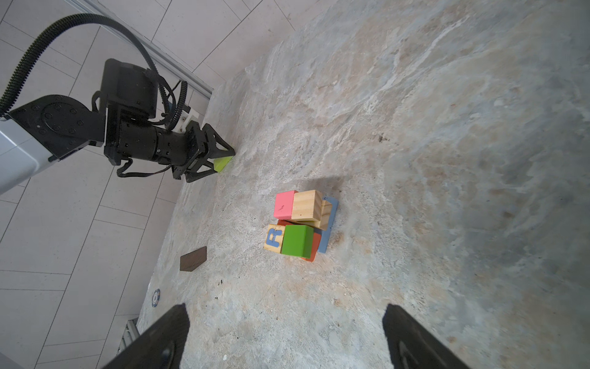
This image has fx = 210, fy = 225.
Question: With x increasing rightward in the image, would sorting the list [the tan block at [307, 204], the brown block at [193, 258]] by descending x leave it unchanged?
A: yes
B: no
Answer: A: yes

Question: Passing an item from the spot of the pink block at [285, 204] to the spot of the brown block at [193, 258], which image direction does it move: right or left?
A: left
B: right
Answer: A: left

